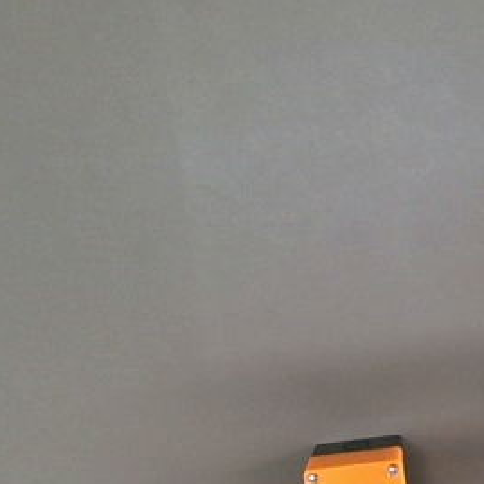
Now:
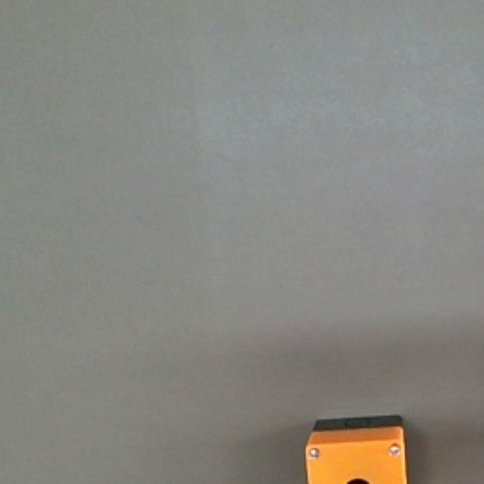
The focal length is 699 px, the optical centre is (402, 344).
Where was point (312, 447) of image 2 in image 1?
[310, 472]
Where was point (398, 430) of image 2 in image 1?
[396, 451]
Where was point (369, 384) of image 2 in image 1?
[366, 405]
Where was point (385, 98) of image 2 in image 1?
[363, 119]
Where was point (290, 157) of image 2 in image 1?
[272, 184]
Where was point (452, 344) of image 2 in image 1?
[447, 360]
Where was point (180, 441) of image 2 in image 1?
[181, 474]
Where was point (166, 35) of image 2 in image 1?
[143, 73]
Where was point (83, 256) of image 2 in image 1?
[75, 295]
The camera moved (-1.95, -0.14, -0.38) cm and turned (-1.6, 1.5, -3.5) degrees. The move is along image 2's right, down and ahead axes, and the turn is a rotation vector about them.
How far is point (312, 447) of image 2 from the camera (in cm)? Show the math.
Same point in image 1: (310, 472)
Lens distortion: small
Without the rotation = (310, 472) rotated by (1.6, -1.5, 3.5) degrees = (285, 446)
Parallax in x = 285 - 312 = -27 px
Pixels from centre = 285 - 402 = -117 px
Depth = (focal length × move right - pixels from centre × move ahead) / parallax = (699 × (-1.95) - (-117) × (-0.38)) / (-27) = (-1363.05 - 44.46) / (-27) = -1407.51 / (-27) = 52.1 cm
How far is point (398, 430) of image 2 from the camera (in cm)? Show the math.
Same point in image 1: (396, 451)
Lens distortion: small
Without the rotation = (396, 451) rotated by (1.6, -1.5, 3.5) degrees = (372, 430)
Parallax in x = 372 - 398 = -26 px
Pixels from centre = 372 - 402 = -30 px
Depth = (focal length × move right - pixels from centre × move ahead) / parallax = (699 × (-1.95) - (-30) × (-0.38)) / (-26) = (-1363.05 - 11.4) / (-26) = -1374.45 / (-26) = 52.9 cm
